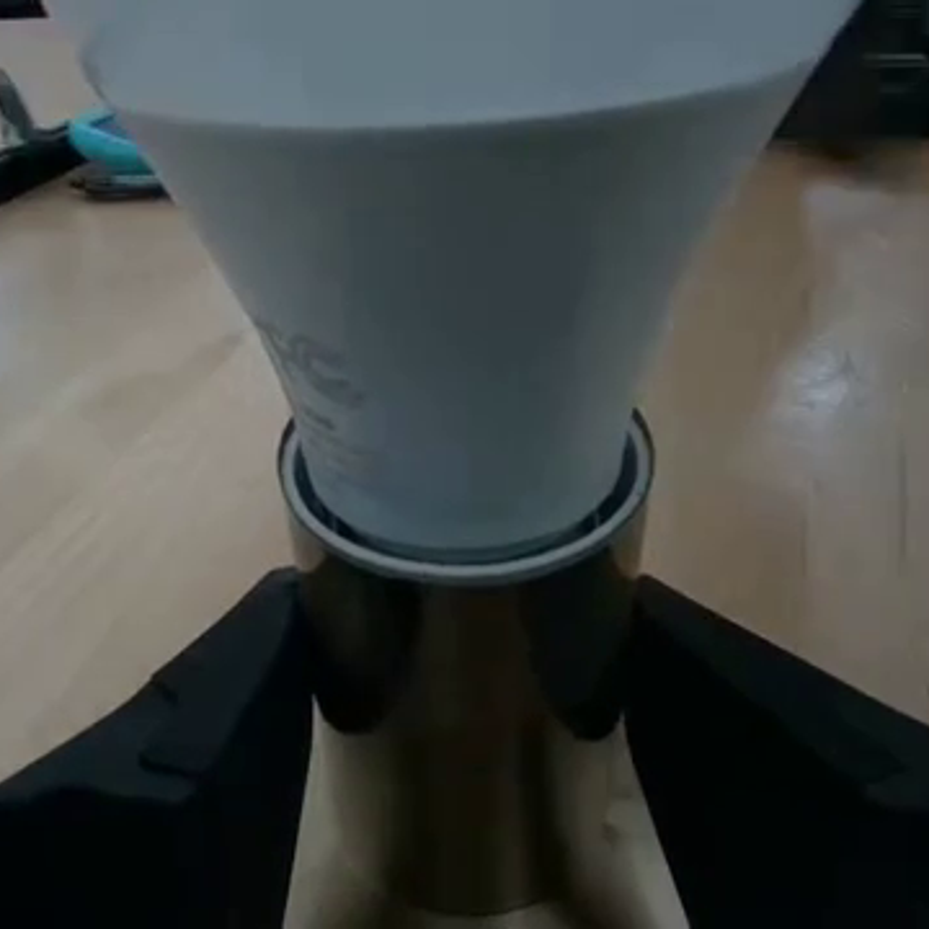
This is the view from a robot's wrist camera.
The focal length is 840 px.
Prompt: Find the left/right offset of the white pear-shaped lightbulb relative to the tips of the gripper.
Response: 7mm left

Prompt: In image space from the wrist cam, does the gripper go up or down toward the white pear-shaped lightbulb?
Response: up

